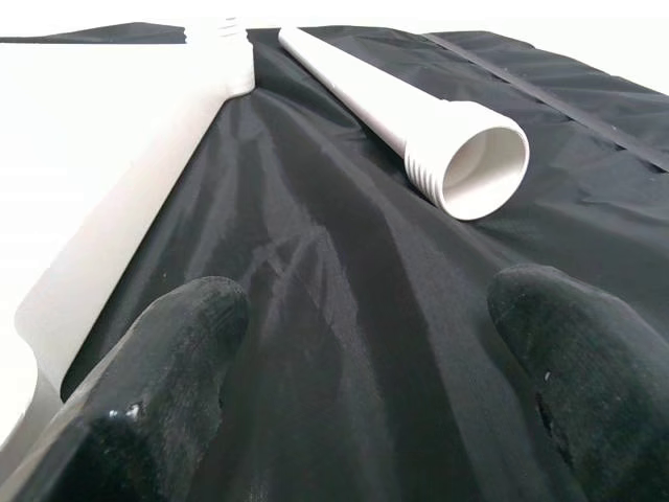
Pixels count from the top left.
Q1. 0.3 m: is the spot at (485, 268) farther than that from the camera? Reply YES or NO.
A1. NO.

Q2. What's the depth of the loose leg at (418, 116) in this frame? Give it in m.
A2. 0.199 m, roughly.

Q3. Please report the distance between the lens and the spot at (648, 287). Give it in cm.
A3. It's about 15.2 cm away.

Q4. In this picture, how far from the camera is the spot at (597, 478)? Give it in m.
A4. The depth is 0.066 m.

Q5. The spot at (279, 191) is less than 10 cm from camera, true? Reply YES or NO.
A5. NO.

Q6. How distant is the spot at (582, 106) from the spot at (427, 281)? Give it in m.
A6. Around 0.254 m.

